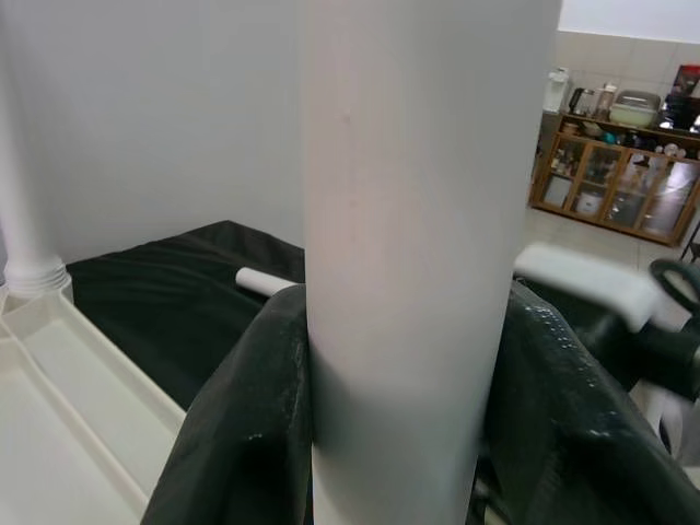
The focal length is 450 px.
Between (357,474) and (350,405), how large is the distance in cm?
1.5

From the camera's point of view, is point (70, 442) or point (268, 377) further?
point (70, 442)

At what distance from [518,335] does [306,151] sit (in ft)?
0.14

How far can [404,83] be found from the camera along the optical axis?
0.06 m

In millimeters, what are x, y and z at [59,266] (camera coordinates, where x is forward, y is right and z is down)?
(472, -314, 2)

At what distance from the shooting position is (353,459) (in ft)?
0.24

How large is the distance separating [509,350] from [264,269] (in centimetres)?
59.1

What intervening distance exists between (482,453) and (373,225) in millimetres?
50

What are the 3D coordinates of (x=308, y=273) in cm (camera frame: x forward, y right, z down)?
(7.1, -0.7, 0.2)

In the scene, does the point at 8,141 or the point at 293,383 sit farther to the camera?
the point at 8,141

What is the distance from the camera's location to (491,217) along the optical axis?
0.06 metres

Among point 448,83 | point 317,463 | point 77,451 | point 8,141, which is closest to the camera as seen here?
point 448,83

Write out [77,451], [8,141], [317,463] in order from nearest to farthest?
[317,463] < [77,451] < [8,141]

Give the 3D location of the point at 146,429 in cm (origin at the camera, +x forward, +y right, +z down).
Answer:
(33.5, -15.7, 12.5)

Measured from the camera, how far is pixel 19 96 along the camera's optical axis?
0.47 m

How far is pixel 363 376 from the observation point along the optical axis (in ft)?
0.22

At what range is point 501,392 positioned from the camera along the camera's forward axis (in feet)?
0.23

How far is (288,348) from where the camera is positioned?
0.219ft

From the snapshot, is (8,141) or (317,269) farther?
(8,141)

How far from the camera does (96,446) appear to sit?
32.2 cm

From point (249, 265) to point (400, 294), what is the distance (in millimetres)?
609

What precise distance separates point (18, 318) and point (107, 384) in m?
0.13

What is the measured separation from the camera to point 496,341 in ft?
0.23
